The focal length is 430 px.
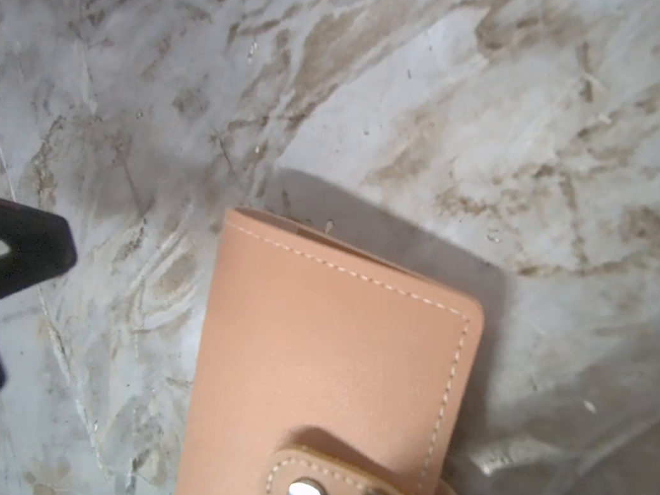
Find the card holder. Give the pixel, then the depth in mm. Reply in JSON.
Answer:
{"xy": [319, 379], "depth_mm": 98}

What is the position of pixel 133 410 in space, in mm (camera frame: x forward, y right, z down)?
(186, -75, 61)

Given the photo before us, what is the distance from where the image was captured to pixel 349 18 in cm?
11.6

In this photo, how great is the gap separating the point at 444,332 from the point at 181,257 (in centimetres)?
11.0

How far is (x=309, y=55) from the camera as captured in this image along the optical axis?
125mm

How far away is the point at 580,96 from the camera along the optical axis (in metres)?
0.077

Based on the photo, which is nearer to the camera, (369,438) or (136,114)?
(369,438)

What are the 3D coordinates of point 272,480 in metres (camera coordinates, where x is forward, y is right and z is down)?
(0.100, -0.013, 0.050)

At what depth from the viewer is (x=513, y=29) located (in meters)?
0.086

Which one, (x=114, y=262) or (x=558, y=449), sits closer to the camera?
(x=558, y=449)

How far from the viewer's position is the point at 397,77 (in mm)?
106

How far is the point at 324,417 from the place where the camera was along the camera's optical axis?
9.7 centimetres

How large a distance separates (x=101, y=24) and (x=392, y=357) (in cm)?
18.6

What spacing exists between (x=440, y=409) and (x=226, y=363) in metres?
0.057

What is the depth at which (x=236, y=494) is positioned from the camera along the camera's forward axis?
0.112 m

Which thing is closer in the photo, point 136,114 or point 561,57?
point 561,57

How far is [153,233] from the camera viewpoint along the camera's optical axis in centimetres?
17.7
